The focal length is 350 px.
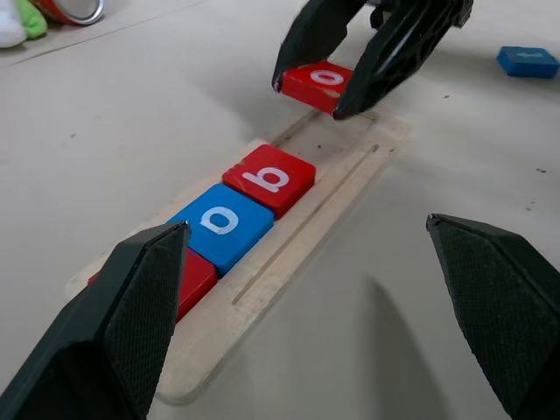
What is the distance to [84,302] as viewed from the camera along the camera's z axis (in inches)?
2.41

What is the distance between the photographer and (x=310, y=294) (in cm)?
12.1

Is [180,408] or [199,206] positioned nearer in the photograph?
[180,408]

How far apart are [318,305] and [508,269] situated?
0.207 ft

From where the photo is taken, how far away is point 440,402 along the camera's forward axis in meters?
0.096

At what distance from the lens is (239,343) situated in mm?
108

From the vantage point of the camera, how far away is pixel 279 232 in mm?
137

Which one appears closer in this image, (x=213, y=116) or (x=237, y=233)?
(x=237, y=233)

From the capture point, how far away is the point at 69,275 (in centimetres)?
12.5

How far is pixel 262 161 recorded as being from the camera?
0.518ft

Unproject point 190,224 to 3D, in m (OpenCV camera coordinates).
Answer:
(-0.035, 0.005, 0.132)

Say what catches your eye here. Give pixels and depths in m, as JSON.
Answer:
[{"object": "wooden tray", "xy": [350, 166], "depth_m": 0.166}]

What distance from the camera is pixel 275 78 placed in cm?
15.6

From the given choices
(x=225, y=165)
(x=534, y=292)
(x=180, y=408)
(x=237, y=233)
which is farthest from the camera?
(x=225, y=165)

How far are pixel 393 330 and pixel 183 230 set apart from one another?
7.4 cm

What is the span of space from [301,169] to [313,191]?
1.1 cm

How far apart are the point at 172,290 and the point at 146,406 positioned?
1.07 inches

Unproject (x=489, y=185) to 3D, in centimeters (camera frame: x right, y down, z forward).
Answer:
(9.8, -1.2, 16.0)
